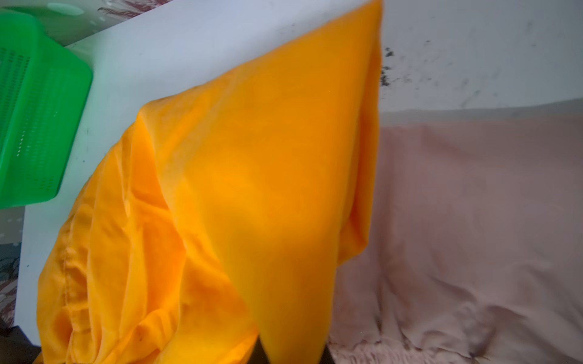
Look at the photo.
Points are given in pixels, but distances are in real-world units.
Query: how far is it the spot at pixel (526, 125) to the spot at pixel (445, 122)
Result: roughly 6.5 centimetres
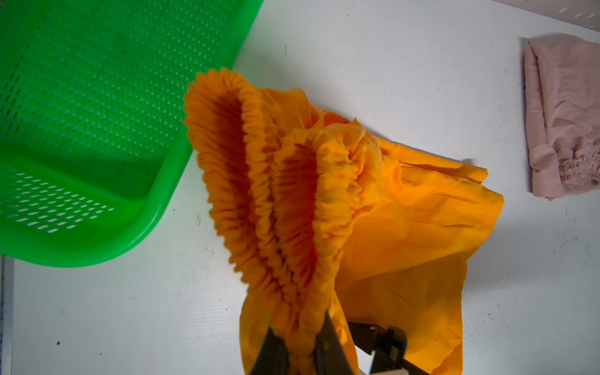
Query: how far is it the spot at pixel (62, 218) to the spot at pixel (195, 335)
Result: roughly 19.0 centimetres
